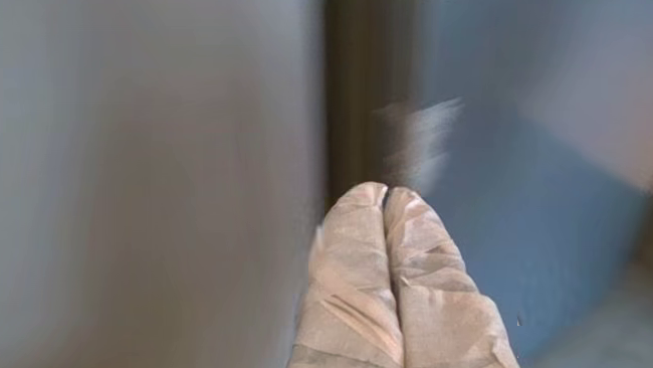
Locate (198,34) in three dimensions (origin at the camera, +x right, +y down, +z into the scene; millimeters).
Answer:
(-90, -103, 470)

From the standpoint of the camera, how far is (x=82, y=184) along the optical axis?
466 millimetres

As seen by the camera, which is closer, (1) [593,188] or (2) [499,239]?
(2) [499,239]

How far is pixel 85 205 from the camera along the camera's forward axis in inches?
18.74

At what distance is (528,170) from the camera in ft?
2.390

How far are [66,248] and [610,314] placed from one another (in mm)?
1090

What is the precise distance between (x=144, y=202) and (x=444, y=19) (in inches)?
10.45

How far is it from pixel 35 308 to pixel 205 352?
0.687 feet

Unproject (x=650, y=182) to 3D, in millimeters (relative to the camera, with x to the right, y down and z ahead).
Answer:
(517, -2, 1064)

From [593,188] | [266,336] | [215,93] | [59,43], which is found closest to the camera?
[59,43]

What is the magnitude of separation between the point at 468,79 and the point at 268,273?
0.269 meters

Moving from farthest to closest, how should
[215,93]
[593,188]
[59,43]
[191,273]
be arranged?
[593,188] > [191,273] > [215,93] > [59,43]

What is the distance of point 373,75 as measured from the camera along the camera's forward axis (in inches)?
22.28

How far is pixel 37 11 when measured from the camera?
1.275 feet

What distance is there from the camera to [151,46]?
0.450 metres

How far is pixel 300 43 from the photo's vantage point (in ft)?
1.769

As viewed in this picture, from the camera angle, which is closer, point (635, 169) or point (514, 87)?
point (514, 87)

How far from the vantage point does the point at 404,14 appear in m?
0.503

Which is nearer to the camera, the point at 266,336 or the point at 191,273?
the point at 191,273

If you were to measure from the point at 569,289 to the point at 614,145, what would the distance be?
30.3cm

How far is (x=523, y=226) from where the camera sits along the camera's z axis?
802mm

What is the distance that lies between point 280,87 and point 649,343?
98.9 centimetres

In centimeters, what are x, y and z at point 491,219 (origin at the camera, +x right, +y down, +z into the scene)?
(18.2, 4.0, 73.5)
